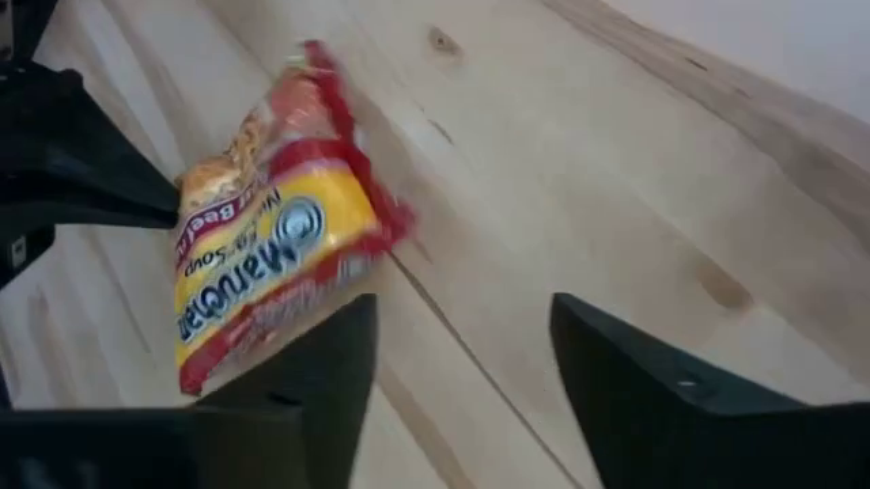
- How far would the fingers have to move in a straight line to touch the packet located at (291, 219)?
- 10.8 cm.
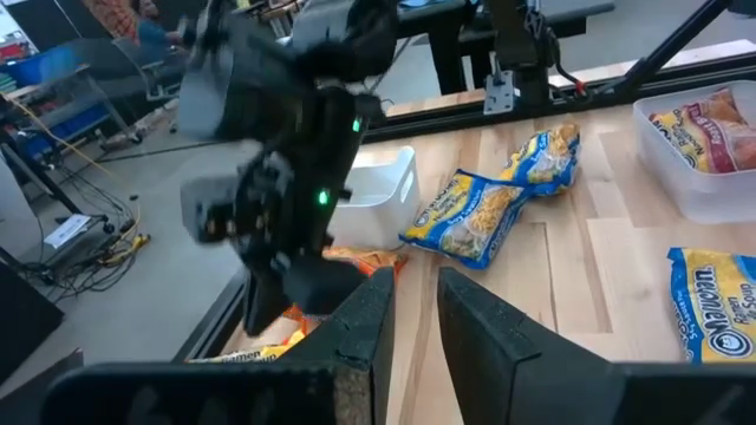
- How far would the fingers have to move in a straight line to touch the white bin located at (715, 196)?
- 40.0 cm.
